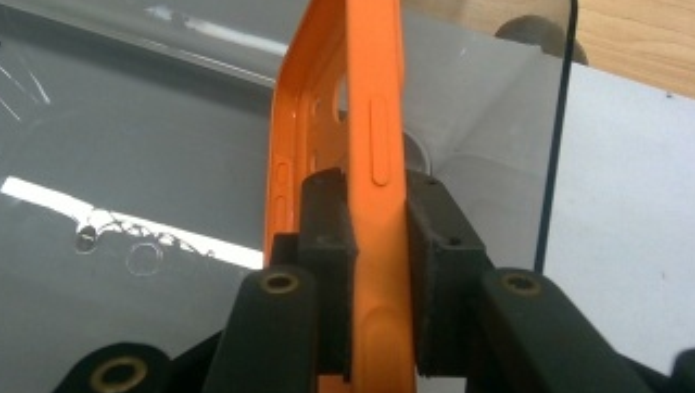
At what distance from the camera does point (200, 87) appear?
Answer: Roughly 0.191m.
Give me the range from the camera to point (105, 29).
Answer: Roughly 0.194m.
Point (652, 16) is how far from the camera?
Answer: Roughly 0.267m.
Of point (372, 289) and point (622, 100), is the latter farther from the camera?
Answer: Yes.
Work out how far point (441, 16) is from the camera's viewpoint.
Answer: Roughly 0.223m.
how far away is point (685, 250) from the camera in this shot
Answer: Roughly 0.197m.
